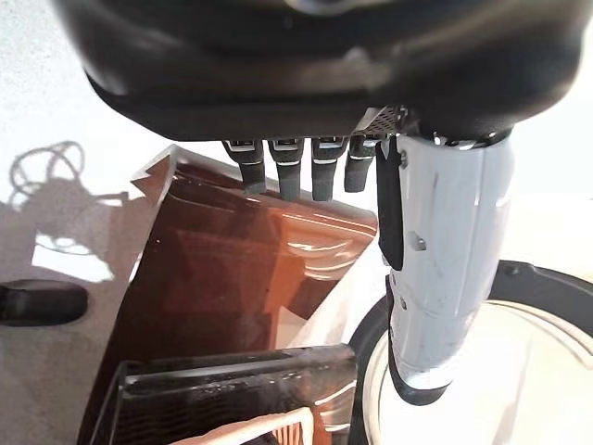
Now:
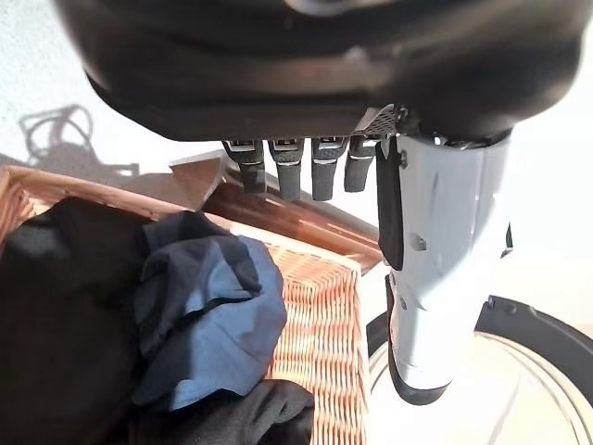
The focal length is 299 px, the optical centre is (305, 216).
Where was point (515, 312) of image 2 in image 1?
[517, 273]
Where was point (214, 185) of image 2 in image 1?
[167, 187]
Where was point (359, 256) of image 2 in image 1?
[349, 243]
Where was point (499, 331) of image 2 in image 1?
[505, 296]
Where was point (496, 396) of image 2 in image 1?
[511, 363]
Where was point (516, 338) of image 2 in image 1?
[523, 300]
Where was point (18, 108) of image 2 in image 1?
out of view
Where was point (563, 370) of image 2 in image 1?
[578, 325]
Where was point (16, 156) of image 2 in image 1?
out of view
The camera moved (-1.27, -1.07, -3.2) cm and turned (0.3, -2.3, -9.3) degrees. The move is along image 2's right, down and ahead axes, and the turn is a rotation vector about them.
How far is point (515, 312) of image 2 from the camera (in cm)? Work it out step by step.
In image 1: (517, 273)
Lens distortion: small
With the camera's turn undone = (517, 273) rotated by (-0.3, 2.3, 9.3) degrees = (523, 312)
Disparity in x = 523 − 515 = 8 px, too small to triangulate
Depth ≈ 40.7 cm
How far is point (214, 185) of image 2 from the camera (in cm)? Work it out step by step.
In image 1: (167, 187)
Lens distortion: small
With the camera's turn undone = (167, 187) rotated by (-0.3, 2.3, 9.3) degrees = (188, 168)
Disparity in x = 188 − 214 = -26 px
Pixels from centre = 188 − 305 = -117 px
Depth = (focal length × move right − pixels from centre × move ahead) ÷ disparity = (299 × (-1.27) − (-117) × (-3.2)) ÷ (-26) = (-379.73 − 374.4) ÷ (-26) = -754.13 ÷ (-26) = 29.0 cm
